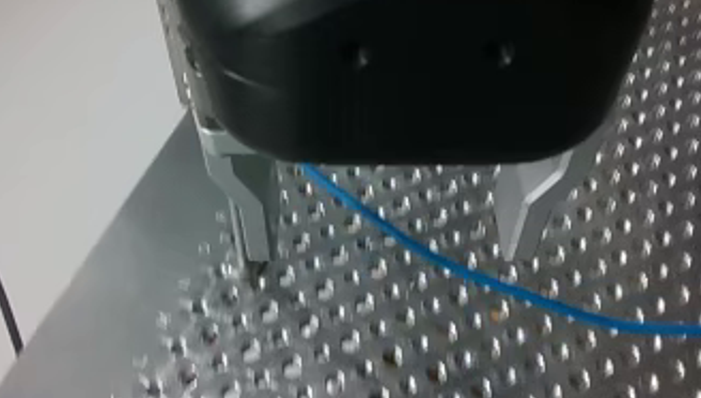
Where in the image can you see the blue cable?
[479, 277]

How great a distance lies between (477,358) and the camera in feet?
0.953

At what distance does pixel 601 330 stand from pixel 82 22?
1110 millimetres

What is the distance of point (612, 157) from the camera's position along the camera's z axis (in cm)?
36.4

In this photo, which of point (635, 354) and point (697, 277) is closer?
point (635, 354)

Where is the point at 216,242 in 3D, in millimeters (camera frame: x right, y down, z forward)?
(-66, 22, 317)

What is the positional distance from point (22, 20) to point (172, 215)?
3.339ft

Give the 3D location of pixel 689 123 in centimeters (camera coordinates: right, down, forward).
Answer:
(19.6, -4.4, 38.2)

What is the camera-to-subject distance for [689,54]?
0.417 m

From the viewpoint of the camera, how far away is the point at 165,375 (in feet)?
0.915

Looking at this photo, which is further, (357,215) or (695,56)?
(695,56)

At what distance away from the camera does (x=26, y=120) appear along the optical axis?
1.022m

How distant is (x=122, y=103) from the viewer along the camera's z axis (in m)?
1.055

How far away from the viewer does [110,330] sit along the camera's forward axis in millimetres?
289

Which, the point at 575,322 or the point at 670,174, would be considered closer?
the point at 575,322

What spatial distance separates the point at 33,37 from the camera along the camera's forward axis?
1.133 metres

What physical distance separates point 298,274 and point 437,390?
0.083m

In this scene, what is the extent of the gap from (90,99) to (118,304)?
850 mm
